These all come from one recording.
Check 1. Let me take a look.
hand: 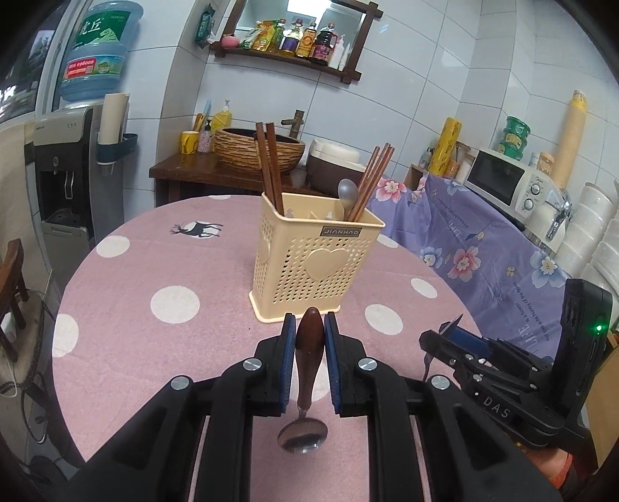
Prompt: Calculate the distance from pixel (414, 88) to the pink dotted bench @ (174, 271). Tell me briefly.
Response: About 1.467m.

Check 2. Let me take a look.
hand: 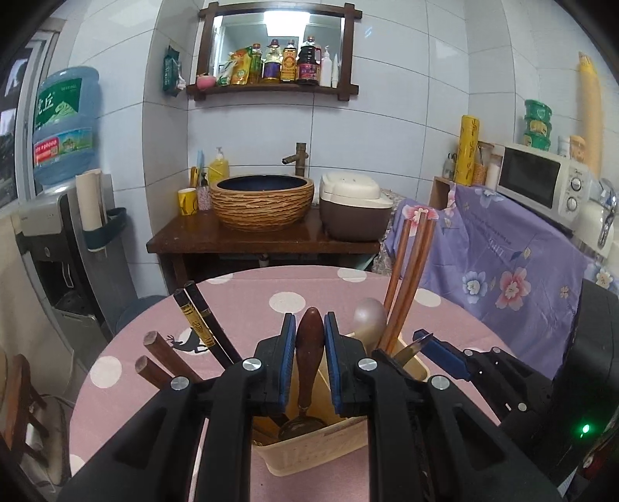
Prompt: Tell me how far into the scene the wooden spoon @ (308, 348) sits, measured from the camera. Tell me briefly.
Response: Maybe 0.111m.

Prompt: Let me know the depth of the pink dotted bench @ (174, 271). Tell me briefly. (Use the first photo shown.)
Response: It's 0.327m away.

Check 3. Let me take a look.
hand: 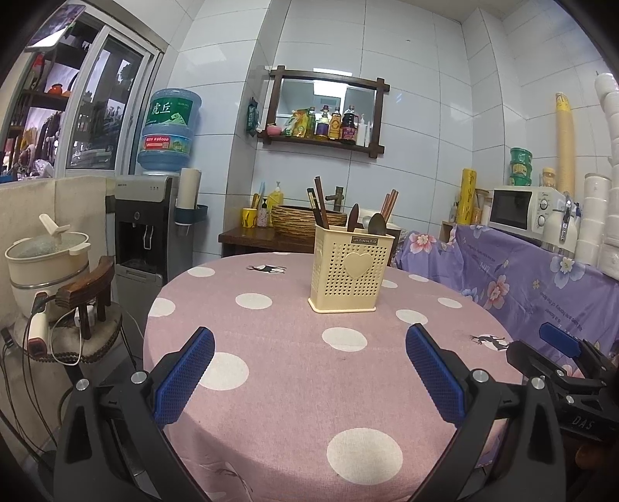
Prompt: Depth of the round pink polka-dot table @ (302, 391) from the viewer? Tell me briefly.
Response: It's 0.238m away.

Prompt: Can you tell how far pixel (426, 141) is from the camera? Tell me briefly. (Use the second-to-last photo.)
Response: Looks like 1.034m.

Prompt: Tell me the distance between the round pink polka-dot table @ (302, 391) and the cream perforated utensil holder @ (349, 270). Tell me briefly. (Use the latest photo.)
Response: The distance is about 0.237m.

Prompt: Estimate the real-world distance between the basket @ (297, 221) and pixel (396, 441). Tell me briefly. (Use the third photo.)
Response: Roughly 0.955m in a straight line.

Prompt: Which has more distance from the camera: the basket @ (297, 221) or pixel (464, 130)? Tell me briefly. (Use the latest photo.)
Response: That's pixel (464, 130).

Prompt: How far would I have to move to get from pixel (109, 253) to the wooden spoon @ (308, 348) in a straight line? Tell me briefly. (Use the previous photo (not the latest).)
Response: Roughly 0.883m in a straight line.

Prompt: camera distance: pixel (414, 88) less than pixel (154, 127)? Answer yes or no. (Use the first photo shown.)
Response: No

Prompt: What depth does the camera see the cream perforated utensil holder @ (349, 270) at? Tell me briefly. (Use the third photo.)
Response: The camera is 0.421m from the cream perforated utensil holder @ (349, 270).

